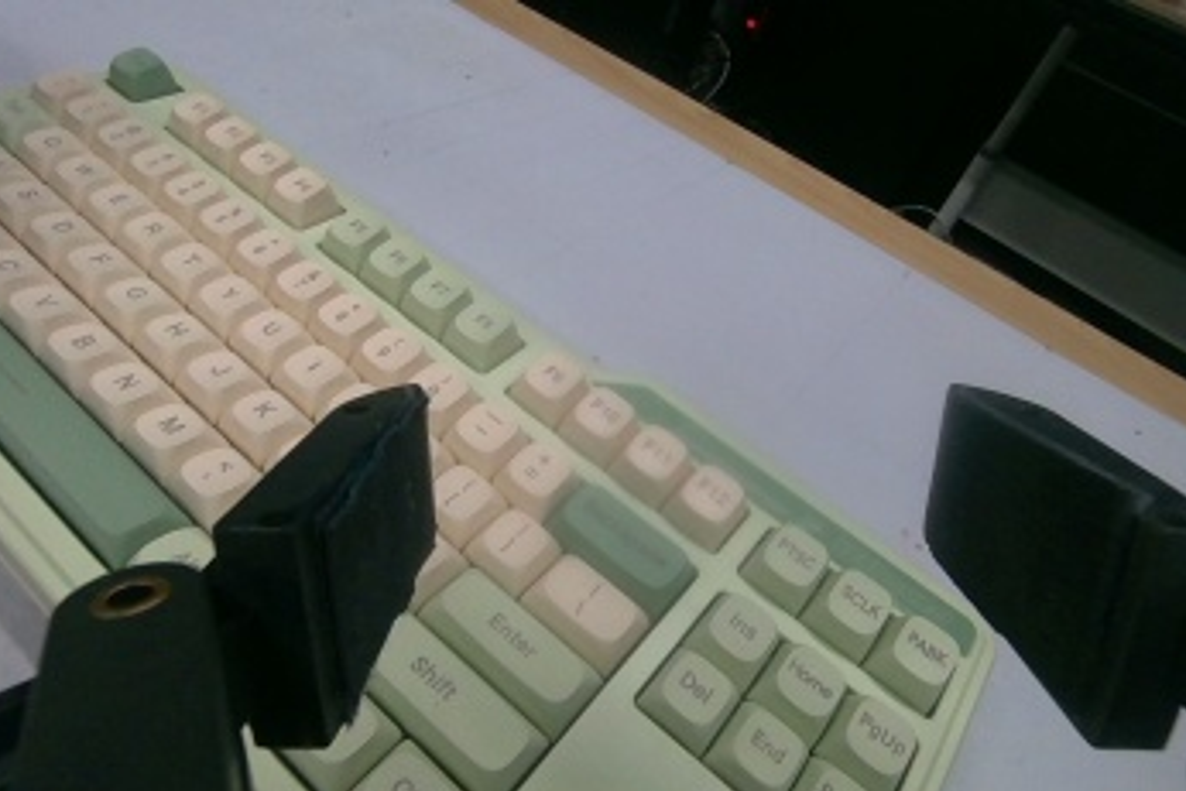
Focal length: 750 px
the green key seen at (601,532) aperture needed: 16 millimeters.
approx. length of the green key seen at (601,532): 35 millimeters.
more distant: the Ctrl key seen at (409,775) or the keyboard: The keyboard.
